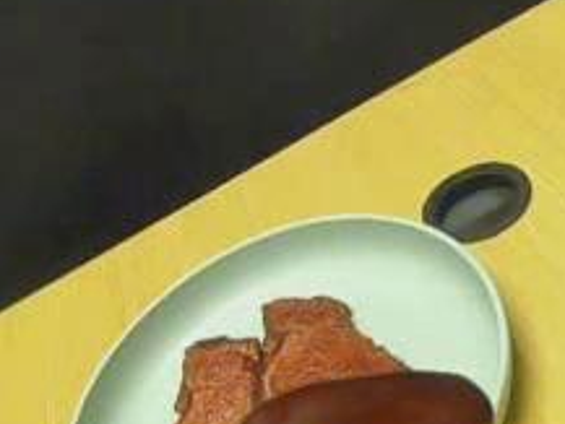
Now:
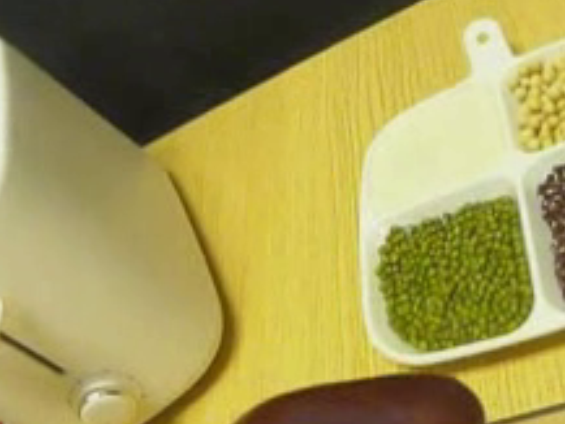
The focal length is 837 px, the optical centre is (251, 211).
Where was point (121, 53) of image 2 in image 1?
out of view
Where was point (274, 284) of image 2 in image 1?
out of view
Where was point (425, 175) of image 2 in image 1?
out of view
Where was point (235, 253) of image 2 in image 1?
out of view
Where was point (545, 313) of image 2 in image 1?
out of view
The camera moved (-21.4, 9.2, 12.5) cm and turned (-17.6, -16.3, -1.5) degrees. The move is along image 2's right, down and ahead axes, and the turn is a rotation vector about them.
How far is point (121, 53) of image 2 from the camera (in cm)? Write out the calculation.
In image 1: out of view, so can't triangulate
Depth ≈ 59.4 cm
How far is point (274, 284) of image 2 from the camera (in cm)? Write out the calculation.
In image 1: out of view, so can't triangulate
Depth ≈ 42.8 cm
